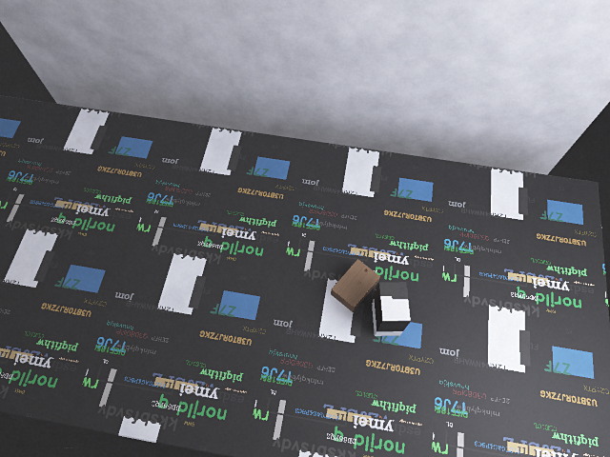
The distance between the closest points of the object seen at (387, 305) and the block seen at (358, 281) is 0.4 in.
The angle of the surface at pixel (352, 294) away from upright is 90 degrees.
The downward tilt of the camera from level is 65 degrees.
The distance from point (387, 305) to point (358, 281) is 3.9 in.
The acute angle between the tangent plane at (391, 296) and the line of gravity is 90 degrees.
